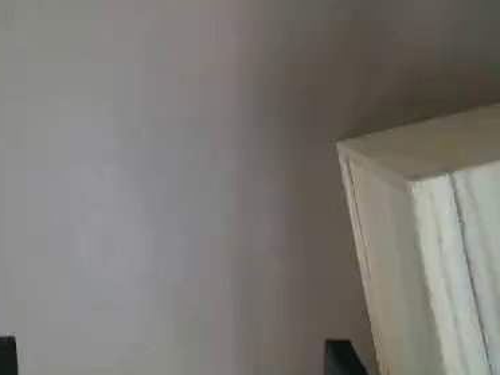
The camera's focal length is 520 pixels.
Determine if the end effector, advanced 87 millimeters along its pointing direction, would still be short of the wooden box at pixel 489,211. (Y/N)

Y.

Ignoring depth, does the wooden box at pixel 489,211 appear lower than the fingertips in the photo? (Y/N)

N.

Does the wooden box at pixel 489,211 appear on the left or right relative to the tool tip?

right

